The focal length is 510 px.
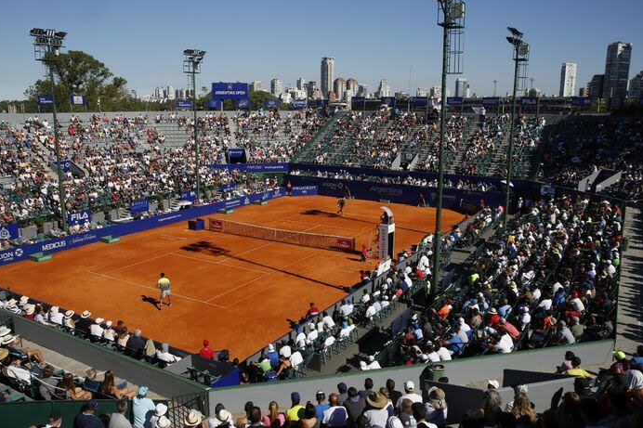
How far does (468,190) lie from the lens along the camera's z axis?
45.6 metres

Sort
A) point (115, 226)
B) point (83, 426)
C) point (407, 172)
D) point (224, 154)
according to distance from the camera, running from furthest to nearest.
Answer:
point (224, 154) > point (407, 172) > point (115, 226) > point (83, 426)

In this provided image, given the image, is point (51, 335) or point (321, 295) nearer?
point (51, 335)

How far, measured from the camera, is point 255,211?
151ft

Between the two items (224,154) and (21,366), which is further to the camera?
(224,154)

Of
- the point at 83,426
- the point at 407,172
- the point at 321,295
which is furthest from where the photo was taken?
the point at 407,172

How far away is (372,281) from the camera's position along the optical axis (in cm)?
2220

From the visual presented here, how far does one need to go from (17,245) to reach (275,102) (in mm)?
45431

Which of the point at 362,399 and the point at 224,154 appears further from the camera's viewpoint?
the point at 224,154

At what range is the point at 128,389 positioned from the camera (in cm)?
1413

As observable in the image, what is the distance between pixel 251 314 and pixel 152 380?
821 centimetres

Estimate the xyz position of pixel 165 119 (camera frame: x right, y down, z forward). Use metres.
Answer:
(-19.03, -11.58, 61.89)

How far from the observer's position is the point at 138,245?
34.3 meters

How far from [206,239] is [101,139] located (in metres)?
24.3

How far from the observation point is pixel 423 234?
122ft

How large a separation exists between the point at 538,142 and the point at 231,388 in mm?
47211

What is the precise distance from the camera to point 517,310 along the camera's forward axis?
16.5m

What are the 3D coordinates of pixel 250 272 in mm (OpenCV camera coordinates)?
(-3965, 3263, 28177)

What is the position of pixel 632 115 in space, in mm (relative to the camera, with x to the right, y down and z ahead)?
(32190, -10197, 53283)

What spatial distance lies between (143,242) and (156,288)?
10184 mm

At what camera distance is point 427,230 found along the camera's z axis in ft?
126

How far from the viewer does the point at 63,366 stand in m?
15.6

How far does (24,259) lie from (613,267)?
31208 millimetres
